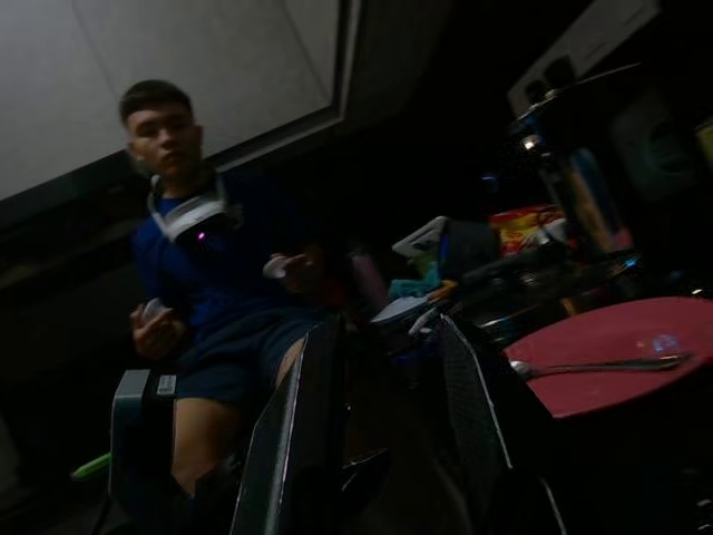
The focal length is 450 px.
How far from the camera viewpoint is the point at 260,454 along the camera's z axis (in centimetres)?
7.0

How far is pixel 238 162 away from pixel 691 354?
1.24m

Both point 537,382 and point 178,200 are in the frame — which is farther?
point 178,200

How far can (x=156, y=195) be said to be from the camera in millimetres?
1178

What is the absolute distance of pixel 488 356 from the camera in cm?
8.6

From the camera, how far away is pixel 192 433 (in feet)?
2.80

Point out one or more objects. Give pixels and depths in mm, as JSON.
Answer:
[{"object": "person", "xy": [201, 279], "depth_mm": 1115}]

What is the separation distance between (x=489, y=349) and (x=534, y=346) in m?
0.41

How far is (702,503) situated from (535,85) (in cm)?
87.8

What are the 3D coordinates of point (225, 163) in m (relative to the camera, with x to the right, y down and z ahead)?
(-0.378, -0.275, 1.338)

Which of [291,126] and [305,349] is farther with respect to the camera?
[291,126]

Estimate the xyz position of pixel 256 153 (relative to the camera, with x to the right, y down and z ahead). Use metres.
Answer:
(-0.286, -0.305, 1.340)

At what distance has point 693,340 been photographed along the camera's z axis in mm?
313

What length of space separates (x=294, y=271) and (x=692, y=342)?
2.789 feet

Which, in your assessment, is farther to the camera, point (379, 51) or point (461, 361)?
point (379, 51)

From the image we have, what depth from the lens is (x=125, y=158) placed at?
1185 millimetres

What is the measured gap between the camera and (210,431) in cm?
85.9

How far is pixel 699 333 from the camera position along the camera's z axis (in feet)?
1.03
